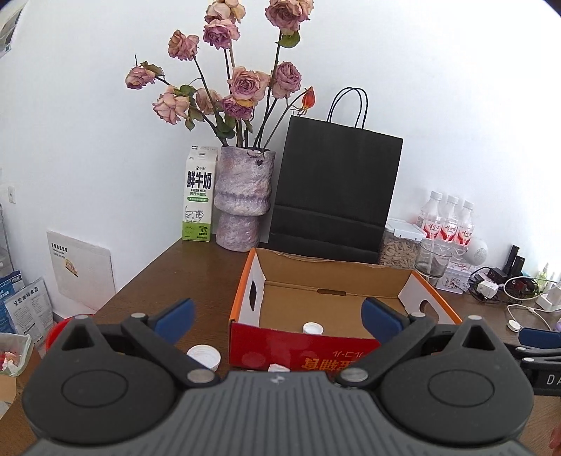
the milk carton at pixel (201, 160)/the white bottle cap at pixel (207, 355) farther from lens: the milk carton
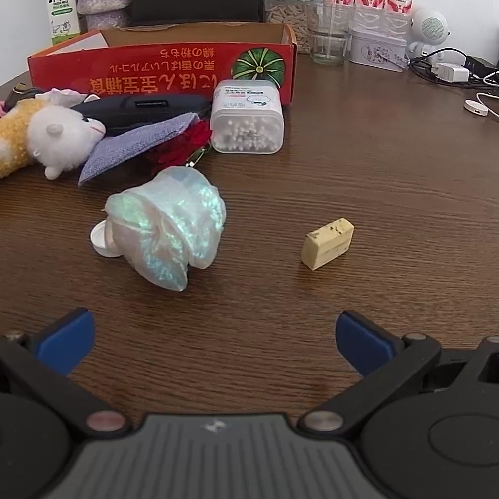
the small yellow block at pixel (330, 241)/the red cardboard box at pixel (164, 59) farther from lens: the red cardboard box
